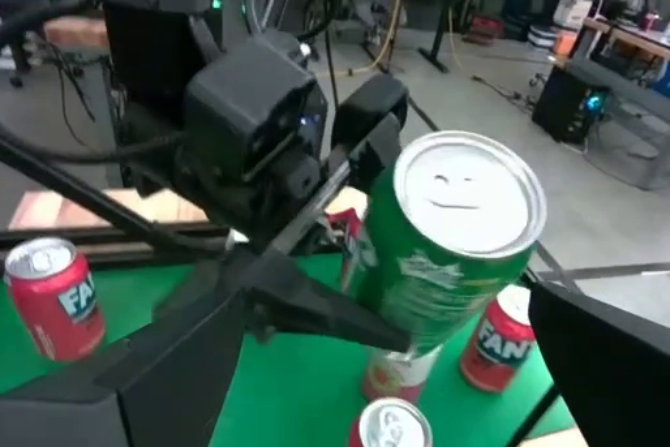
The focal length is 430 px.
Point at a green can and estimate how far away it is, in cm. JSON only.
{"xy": [454, 222], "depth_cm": 14.4}
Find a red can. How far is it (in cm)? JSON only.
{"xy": [44, 266], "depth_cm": 38.5}
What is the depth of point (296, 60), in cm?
18.3
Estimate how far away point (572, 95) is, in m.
3.237
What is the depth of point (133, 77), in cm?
21.1
